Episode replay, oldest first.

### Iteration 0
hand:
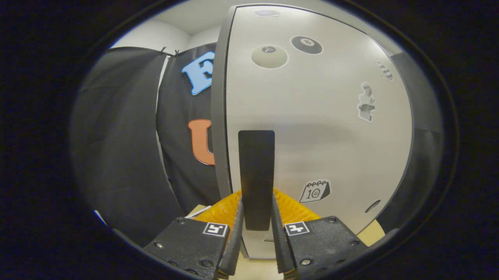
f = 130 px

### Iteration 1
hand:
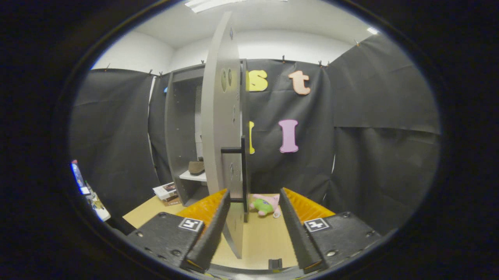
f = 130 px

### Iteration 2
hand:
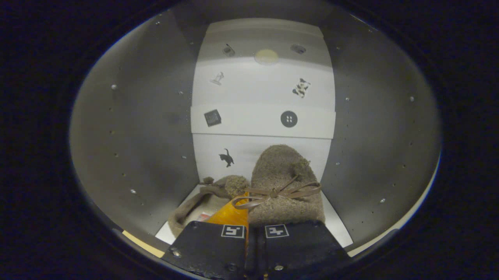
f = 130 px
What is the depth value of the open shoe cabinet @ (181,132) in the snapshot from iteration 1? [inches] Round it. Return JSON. {"answer_in": 10}
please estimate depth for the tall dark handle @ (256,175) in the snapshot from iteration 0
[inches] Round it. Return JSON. {"answer_in": 4}
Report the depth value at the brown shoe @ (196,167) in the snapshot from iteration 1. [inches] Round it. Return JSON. {"answer_in": 10}
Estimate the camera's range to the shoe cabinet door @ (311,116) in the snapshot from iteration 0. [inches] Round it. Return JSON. {"answer_in": 5}
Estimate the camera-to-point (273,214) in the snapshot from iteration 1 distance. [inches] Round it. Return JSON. {"answer_in": 12}
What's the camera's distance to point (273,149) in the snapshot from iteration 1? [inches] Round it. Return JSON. {"answer_in": 18}
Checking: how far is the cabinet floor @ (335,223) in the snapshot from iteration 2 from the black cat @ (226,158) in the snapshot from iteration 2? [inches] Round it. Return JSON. {"answer_in": 12}
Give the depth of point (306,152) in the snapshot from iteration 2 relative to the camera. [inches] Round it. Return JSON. {"answer_in": 11}
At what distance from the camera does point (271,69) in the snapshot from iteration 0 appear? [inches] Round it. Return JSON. {"answer_in": 4}
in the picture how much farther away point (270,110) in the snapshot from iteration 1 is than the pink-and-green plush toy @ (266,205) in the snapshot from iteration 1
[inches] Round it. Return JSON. {"answer_in": 6}
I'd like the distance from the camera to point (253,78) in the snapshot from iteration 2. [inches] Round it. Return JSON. {"answer_in": 10}
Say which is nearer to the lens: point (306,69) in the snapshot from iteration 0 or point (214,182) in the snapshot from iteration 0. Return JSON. {"answer": "point (306,69) in the snapshot from iteration 0"}
